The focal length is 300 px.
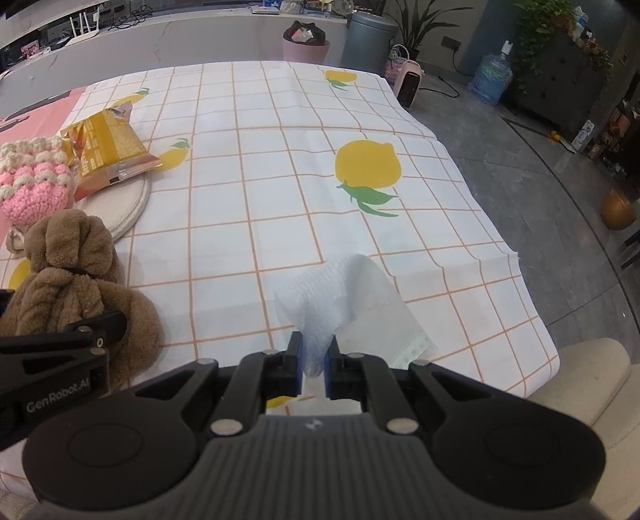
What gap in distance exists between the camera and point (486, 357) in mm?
202

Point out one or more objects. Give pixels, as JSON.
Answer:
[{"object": "white tissue", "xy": [336, 296]}]

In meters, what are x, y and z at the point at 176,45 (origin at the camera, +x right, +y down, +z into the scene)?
(-0.689, -1.106, 1.049)

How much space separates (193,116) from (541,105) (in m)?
2.748

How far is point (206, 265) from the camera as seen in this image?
20.2 centimetres

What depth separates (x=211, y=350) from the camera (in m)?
0.171

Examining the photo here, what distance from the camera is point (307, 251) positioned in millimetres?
223

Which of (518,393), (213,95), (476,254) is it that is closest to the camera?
(518,393)

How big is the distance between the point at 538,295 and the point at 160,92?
3.743 ft

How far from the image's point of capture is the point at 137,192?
0.716 ft

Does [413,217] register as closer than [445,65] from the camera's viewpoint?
Yes

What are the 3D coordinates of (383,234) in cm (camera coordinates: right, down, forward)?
(5.6, -3.0, 24.6)

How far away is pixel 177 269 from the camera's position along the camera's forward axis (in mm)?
196

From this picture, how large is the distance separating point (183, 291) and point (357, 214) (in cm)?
15.3

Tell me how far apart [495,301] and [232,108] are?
13.78 inches

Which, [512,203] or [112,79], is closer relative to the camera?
[112,79]

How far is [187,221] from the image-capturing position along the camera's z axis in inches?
8.57

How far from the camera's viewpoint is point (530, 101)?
166.0cm
